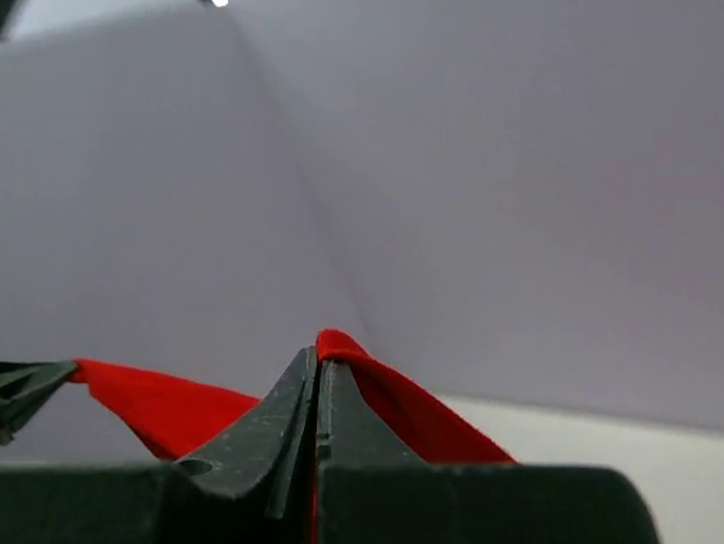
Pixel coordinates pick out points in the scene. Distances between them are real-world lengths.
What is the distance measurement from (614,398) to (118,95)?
0.937m

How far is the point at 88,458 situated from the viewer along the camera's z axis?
83.5 centimetres

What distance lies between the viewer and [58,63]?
851mm

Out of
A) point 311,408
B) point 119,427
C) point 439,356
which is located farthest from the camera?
point 439,356

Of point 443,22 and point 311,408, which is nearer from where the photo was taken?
point 311,408

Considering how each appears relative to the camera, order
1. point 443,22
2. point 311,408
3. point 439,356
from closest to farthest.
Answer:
point 311,408, point 443,22, point 439,356

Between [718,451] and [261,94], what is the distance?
0.955 m

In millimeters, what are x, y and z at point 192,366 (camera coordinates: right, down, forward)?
(-295, 165, 966)

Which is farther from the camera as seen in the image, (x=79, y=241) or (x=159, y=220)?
(x=159, y=220)

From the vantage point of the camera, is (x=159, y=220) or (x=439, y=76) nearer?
(x=439, y=76)

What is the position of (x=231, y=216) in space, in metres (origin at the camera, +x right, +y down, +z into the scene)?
(-0.243, -0.103, 1.042)

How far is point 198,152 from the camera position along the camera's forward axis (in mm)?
1004

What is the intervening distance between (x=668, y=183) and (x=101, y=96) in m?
0.833

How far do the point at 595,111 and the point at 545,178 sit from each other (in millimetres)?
117

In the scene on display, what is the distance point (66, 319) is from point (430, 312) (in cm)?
62.9

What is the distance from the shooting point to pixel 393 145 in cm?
94.5

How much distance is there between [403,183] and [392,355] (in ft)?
1.394

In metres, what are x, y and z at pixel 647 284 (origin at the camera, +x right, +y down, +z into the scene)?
(0.387, 0.018, 0.774)

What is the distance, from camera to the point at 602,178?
74.3 cm

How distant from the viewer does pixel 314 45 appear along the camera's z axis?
951 mm

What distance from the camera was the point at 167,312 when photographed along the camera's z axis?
0.942 metres

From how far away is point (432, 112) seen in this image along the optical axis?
34.06 inches

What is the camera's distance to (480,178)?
0.865 m
